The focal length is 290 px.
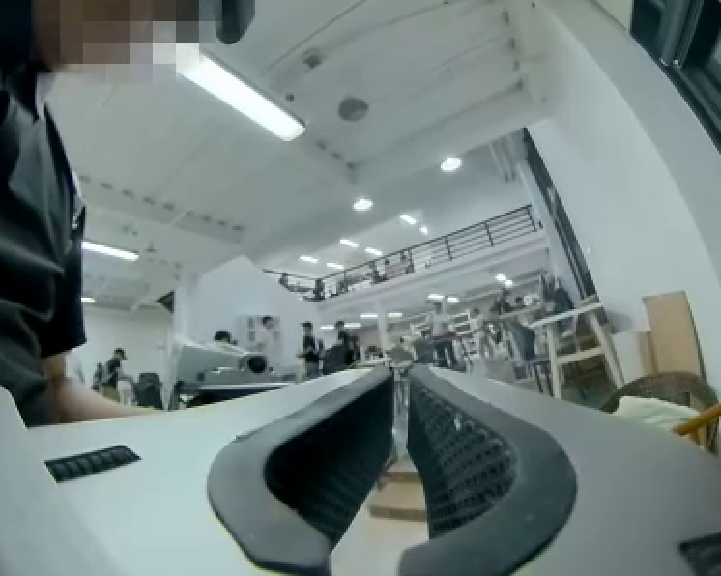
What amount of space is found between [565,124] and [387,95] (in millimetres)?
1365

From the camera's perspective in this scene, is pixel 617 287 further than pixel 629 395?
Yes

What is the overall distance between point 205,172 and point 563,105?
120.49 inches

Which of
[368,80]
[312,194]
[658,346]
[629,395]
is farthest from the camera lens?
[312,194]

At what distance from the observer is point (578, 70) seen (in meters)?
0.93

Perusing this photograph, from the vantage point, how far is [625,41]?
0.65 metres

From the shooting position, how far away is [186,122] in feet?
6.16

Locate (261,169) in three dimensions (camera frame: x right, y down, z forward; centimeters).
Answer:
(-96.8, -109.9, 258.5)

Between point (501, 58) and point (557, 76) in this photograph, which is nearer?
point (557, 76)

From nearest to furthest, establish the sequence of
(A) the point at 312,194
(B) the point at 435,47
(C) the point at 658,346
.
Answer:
(C) the point at 658,346 → (B) the point at 435,47 → (A) the point at 312,194

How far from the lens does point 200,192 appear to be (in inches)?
110.36

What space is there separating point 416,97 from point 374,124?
438 millimetres

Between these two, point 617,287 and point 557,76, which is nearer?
point 557,76

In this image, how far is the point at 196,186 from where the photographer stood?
2.69 m

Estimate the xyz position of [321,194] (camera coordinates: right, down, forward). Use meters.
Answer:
(-0.444, -1.023, 3.110)

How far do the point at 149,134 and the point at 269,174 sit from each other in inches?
45.11

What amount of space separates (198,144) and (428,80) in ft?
6.42

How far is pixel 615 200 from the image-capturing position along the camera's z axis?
4.078ft

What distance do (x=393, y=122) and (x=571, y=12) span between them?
161.6 cm

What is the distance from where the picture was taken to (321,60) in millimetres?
1529

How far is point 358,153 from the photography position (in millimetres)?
2587

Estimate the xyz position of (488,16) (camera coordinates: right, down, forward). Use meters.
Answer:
(0.780, -1.693, 1.226)

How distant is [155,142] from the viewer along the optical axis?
6.564 ft
